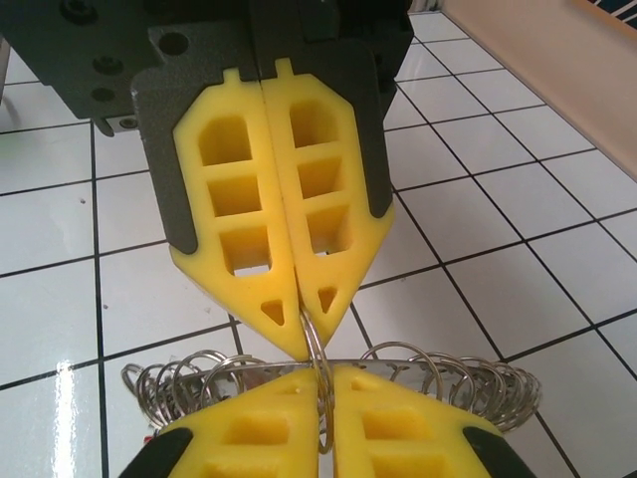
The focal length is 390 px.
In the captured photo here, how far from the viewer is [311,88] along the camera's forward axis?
86 mm

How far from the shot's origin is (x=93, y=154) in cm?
42.2

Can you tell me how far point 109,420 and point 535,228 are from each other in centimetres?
42.3

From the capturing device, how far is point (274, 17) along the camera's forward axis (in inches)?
3.33

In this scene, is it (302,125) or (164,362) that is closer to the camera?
(302,125)

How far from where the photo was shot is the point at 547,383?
0.310m

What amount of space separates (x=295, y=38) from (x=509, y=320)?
330 mm

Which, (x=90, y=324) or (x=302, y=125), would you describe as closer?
(x=302, y=125)

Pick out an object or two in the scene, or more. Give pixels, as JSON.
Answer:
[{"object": "keyring", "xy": [317, 351]}]

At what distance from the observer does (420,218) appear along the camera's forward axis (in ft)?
1.337

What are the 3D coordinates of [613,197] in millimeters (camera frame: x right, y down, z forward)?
(343, -53, 452)

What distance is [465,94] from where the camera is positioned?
1.841 ft

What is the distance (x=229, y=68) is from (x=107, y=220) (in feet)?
1.108

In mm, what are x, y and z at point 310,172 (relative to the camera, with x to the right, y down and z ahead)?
(-2, -16, 91)

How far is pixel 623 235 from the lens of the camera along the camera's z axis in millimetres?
417

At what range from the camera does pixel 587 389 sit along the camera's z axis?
12.24 inches

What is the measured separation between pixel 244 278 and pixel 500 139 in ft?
1.653

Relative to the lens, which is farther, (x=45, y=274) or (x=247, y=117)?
(x=45, y=274)
